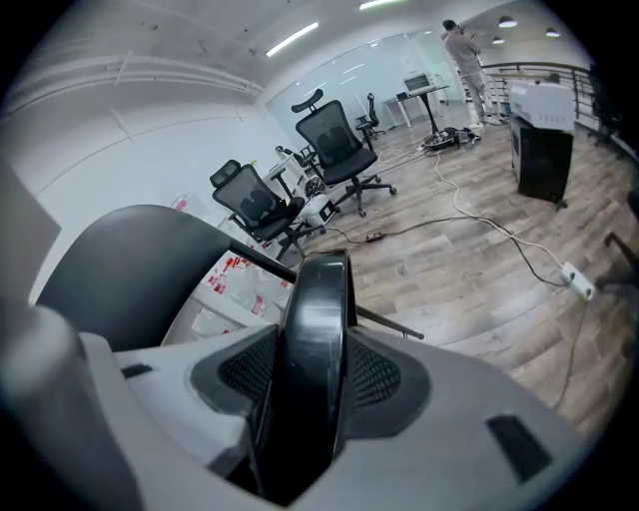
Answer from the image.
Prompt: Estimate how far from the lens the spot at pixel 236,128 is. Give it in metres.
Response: 2.26m

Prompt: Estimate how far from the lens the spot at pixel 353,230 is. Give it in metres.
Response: 1.32m

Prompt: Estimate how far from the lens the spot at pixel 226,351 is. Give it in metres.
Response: 0.06m

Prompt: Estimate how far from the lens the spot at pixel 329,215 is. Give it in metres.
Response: 1.67m

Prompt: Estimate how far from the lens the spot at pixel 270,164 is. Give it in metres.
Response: 2.96m

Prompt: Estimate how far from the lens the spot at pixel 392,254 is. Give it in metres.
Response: 0.92m

